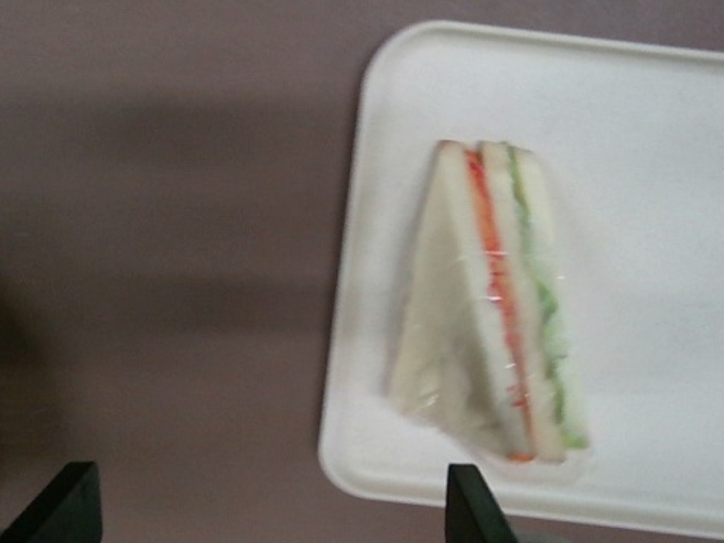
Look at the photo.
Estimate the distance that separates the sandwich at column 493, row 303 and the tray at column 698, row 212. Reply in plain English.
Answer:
The vector from the sandwich at column 493, row 303 to the tray at column 698, row 212 has a length of 13.8 centimetres.
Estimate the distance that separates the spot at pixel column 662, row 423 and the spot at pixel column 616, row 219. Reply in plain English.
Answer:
The vector from the spot at pixel column 662, row 423 to the spot at pixel column 616, row 219 has a length of 13.1 centimetres.
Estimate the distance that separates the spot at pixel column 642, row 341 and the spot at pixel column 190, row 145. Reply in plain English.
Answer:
The vector from the spot at pixel column 642, row 341 to the spot at pixel column 190, row 145 has a length of 26.8 centimetres.
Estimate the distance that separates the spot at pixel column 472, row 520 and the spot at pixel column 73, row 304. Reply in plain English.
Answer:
The vector from the spot at pixel column 472, row 520 to the spot at pixel column 73, row 304 has a length of 28.0 centimetres.
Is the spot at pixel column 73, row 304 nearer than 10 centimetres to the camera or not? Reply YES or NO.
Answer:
NO
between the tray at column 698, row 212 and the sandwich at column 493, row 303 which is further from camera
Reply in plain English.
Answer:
Between the tray at column 698, row 212 and the sandwich at column 493, row 303, the object deeper in the scene is the tray.
